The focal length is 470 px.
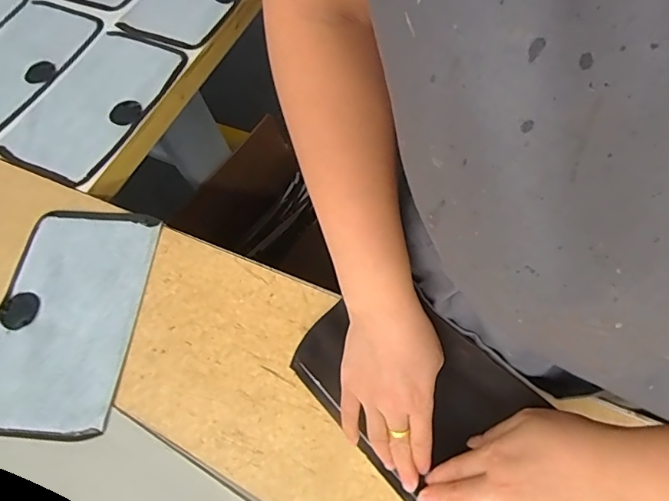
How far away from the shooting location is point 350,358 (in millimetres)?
358

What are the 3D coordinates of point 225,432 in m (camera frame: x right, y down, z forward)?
(-0.094, 0.159, 0.416)

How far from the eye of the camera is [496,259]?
0.182 m

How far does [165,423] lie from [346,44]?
1.146 feet

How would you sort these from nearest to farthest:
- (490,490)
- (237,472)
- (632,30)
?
(632,30)
(490,490)
(237,472)

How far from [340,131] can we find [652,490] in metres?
0.272

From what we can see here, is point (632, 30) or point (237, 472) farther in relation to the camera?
point (237, 472)

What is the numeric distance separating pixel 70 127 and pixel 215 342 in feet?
1.082

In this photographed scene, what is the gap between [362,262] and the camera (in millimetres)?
323

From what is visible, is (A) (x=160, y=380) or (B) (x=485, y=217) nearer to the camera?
(B) (x=485, y=217)

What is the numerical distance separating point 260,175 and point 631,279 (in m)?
1.071

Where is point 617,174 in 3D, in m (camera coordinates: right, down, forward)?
(0.082, -0.022, 0.130)

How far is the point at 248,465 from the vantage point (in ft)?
1.318

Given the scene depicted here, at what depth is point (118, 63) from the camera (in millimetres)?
621

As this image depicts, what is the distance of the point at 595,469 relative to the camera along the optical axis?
0.271m

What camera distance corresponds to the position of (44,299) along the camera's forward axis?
486 millimetres

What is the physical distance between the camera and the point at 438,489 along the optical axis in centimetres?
35.4

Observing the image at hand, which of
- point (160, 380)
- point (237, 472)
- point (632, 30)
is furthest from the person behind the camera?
point (160, 380)

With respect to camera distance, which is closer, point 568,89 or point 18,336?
point 568,89

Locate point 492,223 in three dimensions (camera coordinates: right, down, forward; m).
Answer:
(0.060, -0.010, 0.173)

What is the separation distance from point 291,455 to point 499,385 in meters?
0.183

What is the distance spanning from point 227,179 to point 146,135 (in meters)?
0.499

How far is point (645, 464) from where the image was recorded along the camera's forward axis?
250 mm
